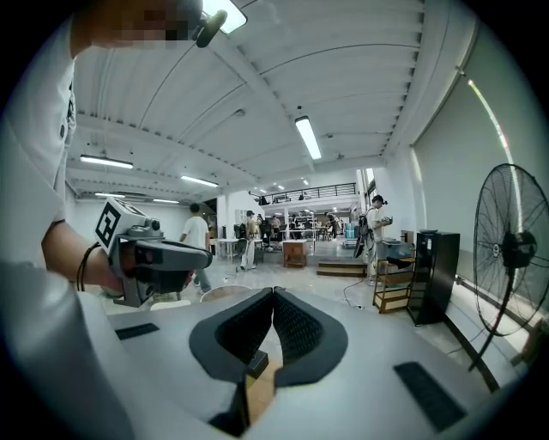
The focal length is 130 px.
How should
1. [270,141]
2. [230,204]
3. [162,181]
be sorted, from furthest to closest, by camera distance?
[230,204]
[162,181]
[270,141]

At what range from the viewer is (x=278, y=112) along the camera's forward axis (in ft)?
4.738

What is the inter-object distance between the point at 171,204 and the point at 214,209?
201.6 centimetres

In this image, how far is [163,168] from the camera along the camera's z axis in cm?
270.5

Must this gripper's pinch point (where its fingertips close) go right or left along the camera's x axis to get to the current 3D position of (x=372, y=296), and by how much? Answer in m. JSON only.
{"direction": "right", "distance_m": 1.589}

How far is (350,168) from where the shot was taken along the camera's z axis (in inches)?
118.94

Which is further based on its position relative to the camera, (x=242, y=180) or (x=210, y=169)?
(x=242, y=180)

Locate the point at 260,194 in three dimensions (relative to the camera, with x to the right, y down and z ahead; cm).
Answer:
(-63.7, -123.8, 568.3)

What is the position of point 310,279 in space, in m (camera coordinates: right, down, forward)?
(0.800, 1.260, 2.664)

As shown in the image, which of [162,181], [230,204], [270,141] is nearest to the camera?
[270,141]

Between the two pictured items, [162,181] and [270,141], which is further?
[162,181]

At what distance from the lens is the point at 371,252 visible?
2100mm

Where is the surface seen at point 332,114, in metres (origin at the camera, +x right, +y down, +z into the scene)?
(0.911, -1.698, 1.597)

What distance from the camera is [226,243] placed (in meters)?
4.815

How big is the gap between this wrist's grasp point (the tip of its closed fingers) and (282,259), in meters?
4.143

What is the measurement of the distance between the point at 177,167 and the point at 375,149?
198.22 inches

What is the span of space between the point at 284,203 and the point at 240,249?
8.859ft

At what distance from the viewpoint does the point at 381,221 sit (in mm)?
1923

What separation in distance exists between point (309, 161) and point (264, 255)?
3.213 metres

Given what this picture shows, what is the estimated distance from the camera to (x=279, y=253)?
13.637 ft

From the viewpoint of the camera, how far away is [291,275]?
3.016 meters

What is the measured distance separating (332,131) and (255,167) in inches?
87.13

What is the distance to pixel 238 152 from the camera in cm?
269.0

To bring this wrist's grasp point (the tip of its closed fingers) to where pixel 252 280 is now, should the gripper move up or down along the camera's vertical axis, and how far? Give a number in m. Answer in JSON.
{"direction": "down", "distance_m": 1.272}

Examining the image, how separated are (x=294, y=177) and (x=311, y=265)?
2.675m

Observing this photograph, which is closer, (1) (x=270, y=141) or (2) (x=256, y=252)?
(1) (x=270, y=141)

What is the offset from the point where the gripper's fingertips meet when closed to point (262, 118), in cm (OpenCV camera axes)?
(-19.1, -169.7, 161.2)
